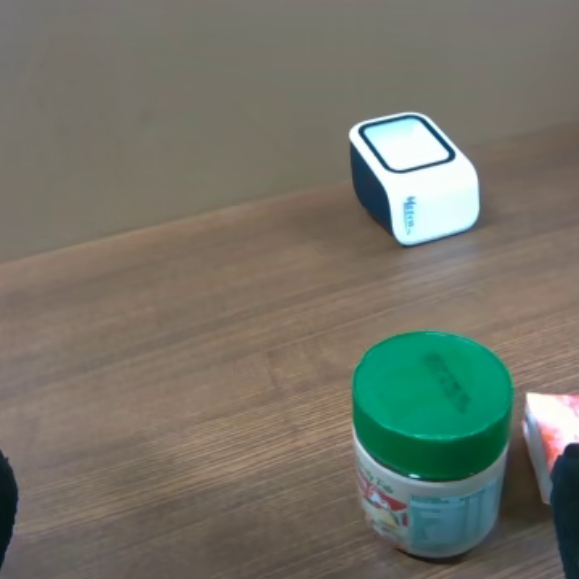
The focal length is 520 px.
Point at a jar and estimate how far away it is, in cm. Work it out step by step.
Location: (433, 385)
Endpoints: (354, 444), (507, 444)
Apparent size = 507 - 354 = 153 px
True size ≈ 6.0 cm
Depth = focal length × true size / apparent size = 520 × 6.0 / 153 = 20.4 cm
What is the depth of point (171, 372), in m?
0.375
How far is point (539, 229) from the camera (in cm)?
47.3
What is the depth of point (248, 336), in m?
0.398
